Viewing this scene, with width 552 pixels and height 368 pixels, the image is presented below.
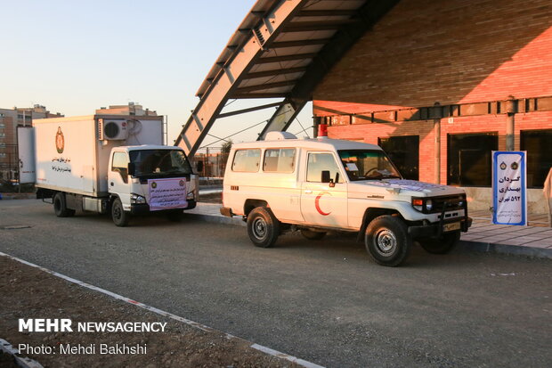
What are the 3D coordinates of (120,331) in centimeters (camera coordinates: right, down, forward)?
(-161, 153, 537)

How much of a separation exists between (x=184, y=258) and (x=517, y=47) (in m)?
12.2

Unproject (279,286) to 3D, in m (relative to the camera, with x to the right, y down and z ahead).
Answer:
(0.04, 1.48, 7.46)

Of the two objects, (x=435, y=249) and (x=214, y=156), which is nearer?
(x=435, y=249)

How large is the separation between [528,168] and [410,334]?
40.2ft

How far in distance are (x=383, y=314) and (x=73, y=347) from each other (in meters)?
3.40

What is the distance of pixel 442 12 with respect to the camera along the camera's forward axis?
17359mm

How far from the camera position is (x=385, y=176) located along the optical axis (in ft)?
32.7

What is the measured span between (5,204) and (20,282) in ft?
54.3

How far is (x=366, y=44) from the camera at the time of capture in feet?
64.5

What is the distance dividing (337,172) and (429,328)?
4.52 metres

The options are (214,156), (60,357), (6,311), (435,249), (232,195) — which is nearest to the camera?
(60,357)

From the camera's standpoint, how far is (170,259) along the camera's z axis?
375 inches

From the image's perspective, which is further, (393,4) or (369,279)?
(393,4)

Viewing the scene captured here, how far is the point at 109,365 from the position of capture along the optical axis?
14.8 feet

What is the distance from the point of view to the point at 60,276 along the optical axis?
7.76 meters

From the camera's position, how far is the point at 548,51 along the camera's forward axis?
49.4 feet

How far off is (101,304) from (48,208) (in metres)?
15.1

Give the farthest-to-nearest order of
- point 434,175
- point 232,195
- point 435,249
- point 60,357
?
point 434,175 → point 232,195 → point 435,249 → point 60,357

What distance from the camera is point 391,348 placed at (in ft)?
16.2

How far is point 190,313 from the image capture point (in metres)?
6.14

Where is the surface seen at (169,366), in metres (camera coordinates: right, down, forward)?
(-0.91, 1.57, 4.43)

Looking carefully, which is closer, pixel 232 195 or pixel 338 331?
pixel 338 331
